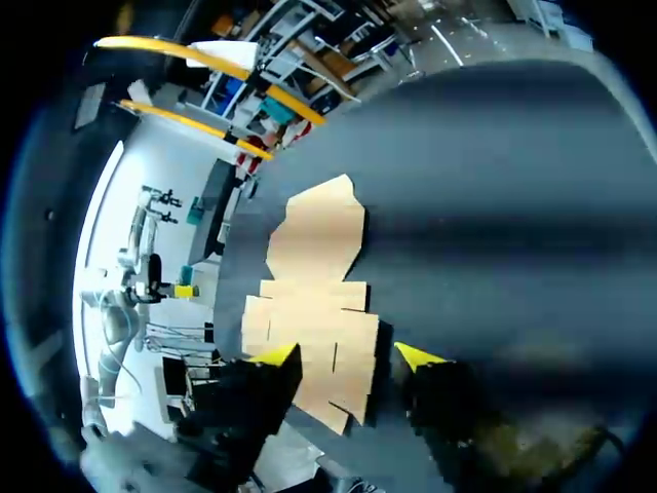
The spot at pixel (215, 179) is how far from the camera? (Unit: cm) 121.3 cm
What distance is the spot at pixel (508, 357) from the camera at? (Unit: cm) 14.5 cm
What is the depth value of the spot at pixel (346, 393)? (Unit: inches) 10.0 in
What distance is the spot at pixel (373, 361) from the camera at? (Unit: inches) 8.8 in
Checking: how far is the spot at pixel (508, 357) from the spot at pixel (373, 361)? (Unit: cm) 14.8 cm
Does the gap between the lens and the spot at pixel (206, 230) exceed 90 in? no
